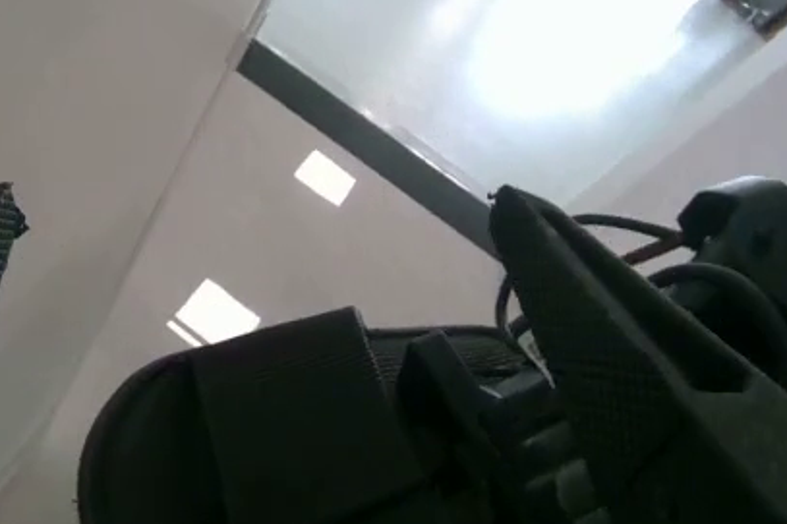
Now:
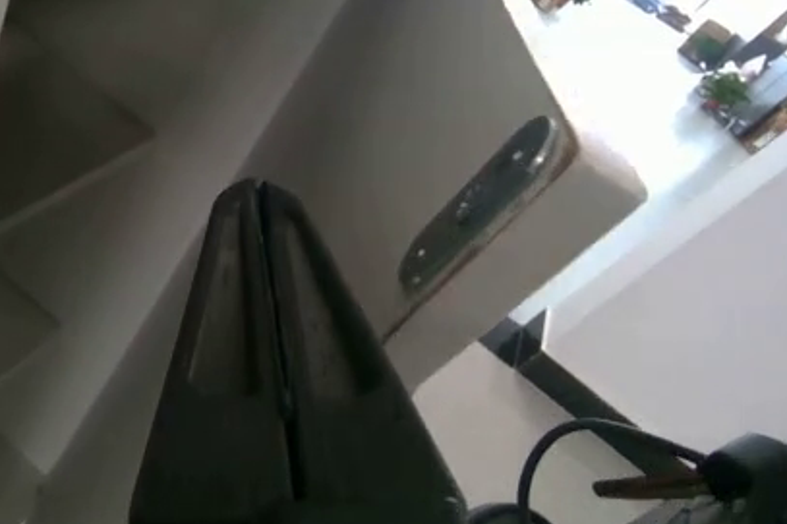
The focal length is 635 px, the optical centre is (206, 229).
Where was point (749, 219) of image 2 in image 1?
[759, 109]
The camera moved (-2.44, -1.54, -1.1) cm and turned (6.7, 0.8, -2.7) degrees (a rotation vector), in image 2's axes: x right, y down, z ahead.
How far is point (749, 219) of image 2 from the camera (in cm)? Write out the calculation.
Match in image 1: (759, 109)
Lens distortion: too large to triangulate
Depth ≈ 105.7 cm
